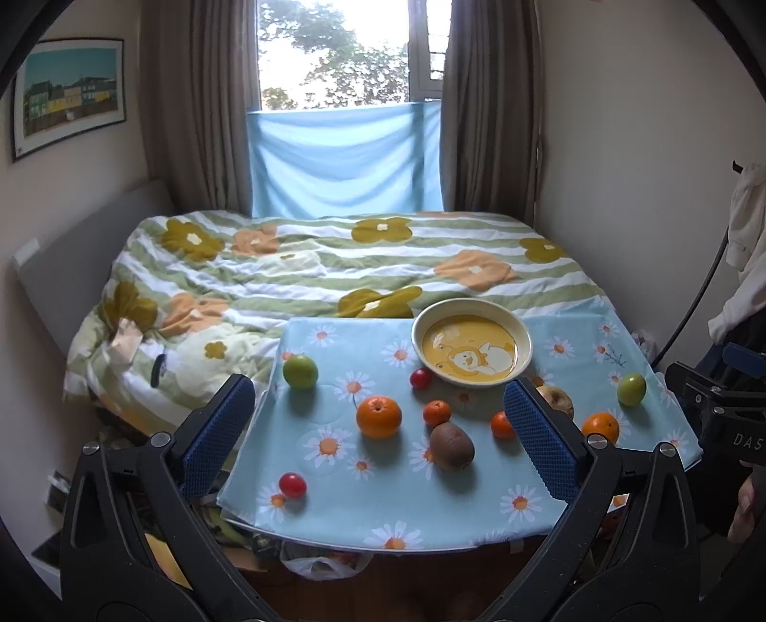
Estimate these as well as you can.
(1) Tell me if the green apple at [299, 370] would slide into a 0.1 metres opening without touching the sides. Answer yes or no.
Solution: yes
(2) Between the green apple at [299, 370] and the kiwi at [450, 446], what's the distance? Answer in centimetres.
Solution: around 22.9 centimetres
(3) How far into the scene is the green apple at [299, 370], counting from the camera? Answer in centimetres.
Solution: around 39.8 centimetres
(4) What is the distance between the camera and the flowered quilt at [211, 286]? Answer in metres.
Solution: around 0.986 metres
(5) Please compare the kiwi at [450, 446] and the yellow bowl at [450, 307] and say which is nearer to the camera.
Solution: the kiwi
